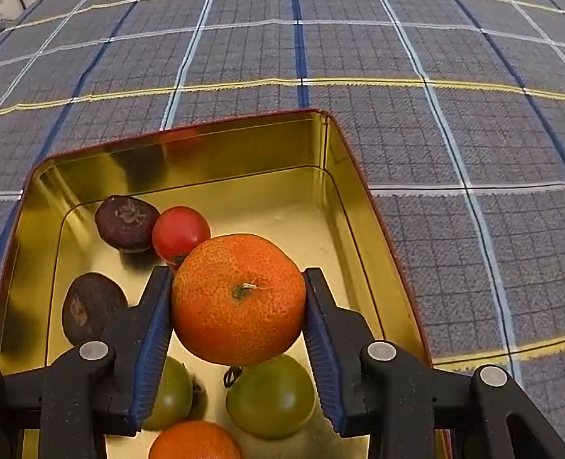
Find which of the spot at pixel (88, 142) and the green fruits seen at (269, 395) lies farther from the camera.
The spot at pixel (88, 142).

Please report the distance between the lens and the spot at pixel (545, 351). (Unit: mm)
Around 171 mm.

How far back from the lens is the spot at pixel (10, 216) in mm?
Around 229 mm.

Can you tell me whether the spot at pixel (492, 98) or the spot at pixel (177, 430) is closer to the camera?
The spot at pixel (177, 430).

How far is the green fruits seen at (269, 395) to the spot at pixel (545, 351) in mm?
Around 153 mm.

